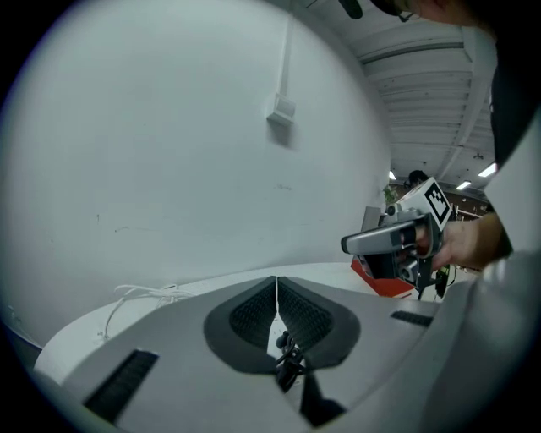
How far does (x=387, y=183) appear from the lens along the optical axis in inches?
53.63

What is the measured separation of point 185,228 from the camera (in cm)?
31.2

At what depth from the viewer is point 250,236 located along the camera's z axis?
0.430 meters

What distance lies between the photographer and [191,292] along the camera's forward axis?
30.2 centimetres

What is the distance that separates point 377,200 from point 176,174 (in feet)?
5.411

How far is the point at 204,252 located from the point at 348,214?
2.809 feet

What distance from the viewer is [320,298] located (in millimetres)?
68

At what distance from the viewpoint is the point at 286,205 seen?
485 mm

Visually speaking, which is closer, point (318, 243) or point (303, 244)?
point (303, 244)

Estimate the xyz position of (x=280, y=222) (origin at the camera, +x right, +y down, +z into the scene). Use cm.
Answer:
(3.2, 2.6, 48.6)

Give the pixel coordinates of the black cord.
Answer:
[287,362]

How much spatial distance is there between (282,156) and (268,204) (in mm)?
177

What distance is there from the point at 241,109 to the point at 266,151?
154 millimetres

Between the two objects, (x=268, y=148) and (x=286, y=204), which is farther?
(x=286, y=204)

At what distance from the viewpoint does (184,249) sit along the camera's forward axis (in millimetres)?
320

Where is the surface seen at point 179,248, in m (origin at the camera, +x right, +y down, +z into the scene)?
(-0.263, 0.092, 0.312)

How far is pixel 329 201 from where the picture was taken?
2.068 feet
